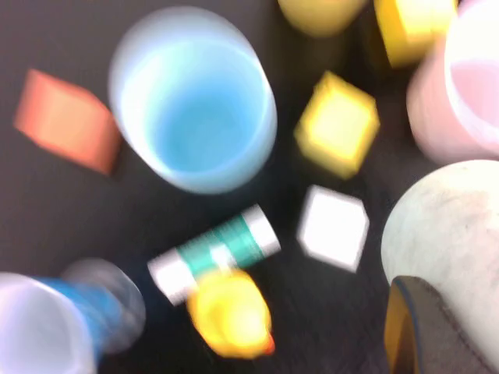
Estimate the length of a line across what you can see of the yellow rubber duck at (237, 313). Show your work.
Physical size ≈ 4.8 cm
Edge pixels: (197, 330), (265, 303)
Size in the image = √((265 − 197)² + (330 − 303)²) = 73 px
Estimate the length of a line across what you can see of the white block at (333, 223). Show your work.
Physical size ≈ 4.9 cm
Edge pixels: (322, 260), (343, 195)
Size in the image = √((343 − 322)² + (260 − 195)²) = 68 px
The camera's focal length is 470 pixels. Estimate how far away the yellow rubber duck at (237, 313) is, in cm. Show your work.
Distance from the camera = focal length × physical size ÷ size in the image = 470 × 4.8 ÷ 73 = 30.9 cm
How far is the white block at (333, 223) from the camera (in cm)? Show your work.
Distance from the camera = focal length × physical size ÷ size in the image = 470 × 4.9 ÷ 68 = 33.9 cm
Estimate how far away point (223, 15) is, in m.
0.361
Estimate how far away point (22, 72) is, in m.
0.351
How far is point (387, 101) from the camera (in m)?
0.355
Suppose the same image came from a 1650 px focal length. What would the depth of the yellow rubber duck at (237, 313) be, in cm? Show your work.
Distance from the camera = focal length × physical size ÷ size in the image = 1650 × 4.8 ÷ 73 = 108.5 cm
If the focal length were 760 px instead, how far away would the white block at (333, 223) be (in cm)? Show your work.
Distance from the camera = focal length × physical size ÷ size in the image = 760 × 4.9 ÷ 68 = 54.8 cm
